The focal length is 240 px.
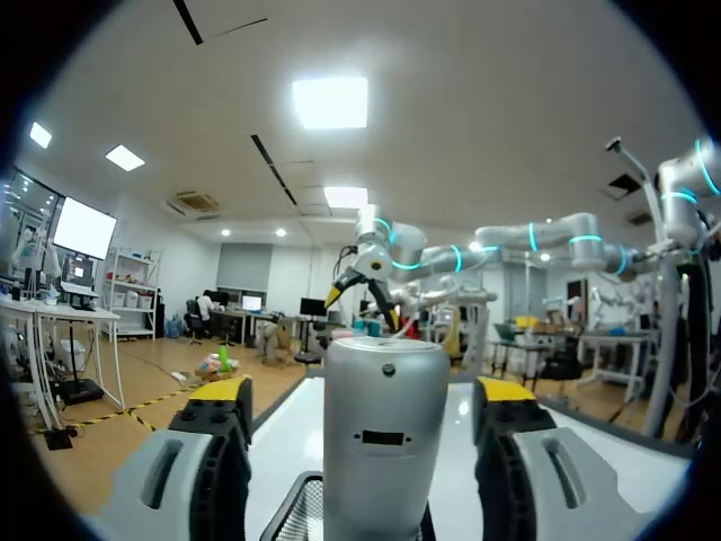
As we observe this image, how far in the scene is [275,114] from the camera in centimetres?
172.4

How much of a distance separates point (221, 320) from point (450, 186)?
5.185 metres

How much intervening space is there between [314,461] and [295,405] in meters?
0.208

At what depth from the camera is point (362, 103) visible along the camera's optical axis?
1575 millimetres

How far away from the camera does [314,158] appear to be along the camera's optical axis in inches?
97.63

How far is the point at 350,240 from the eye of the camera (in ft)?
16.726

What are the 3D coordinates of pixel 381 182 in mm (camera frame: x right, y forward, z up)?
(200, 2950, 1263)

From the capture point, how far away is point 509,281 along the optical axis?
15.999 ft

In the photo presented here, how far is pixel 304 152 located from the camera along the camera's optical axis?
2.362 metres

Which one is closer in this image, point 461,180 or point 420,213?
point 461,180

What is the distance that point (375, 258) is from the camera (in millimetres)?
521

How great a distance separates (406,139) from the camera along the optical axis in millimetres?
2091

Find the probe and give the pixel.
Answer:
(385, 428)

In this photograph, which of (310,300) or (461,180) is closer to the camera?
(461,180)

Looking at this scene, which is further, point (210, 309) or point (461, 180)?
point (210, 309)

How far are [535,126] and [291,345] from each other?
4.450m

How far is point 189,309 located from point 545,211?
7.129 m

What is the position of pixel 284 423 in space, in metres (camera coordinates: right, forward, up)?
(-0.142, 0.345, -0.253)
